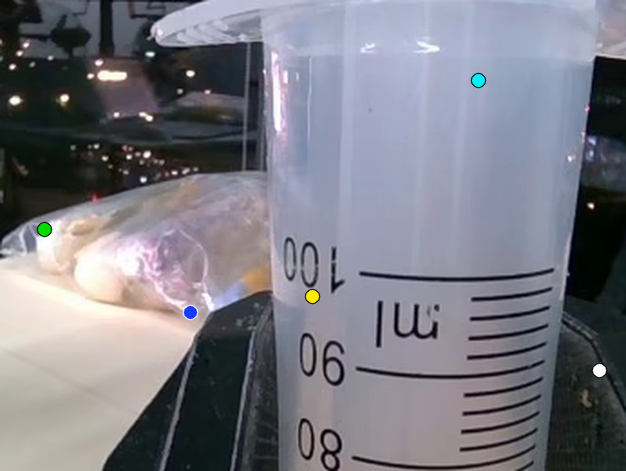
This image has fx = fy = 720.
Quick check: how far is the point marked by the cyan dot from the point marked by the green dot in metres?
0.654

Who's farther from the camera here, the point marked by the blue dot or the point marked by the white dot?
point marked by the blue dot

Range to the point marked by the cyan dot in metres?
0.069

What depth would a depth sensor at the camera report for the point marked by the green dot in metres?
0.663

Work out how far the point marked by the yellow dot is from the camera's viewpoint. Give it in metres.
0.076

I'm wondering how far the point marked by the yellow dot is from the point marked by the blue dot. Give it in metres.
0.513

